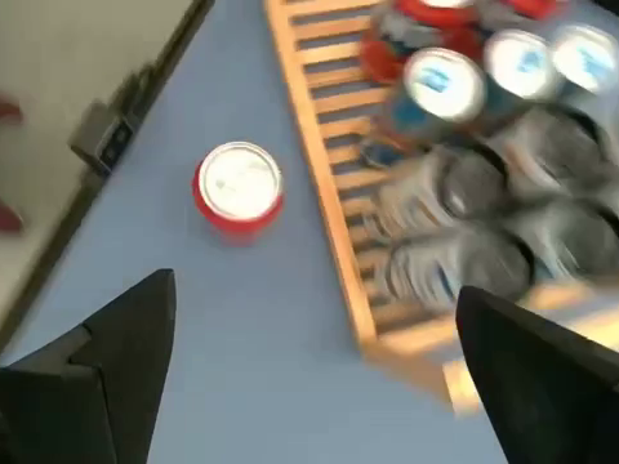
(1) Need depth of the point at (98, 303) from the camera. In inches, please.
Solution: About 14.0 inches.
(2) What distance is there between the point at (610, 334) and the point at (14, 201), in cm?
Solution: Straight line: 141.5 centimetres.
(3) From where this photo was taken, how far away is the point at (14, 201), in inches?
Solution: About 46.7 inches from the camera.
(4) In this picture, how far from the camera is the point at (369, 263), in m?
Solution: Maybe 0.399 metres.
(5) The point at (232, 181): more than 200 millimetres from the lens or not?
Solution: Yes.
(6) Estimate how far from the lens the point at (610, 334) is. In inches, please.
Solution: About 9.8 inches.
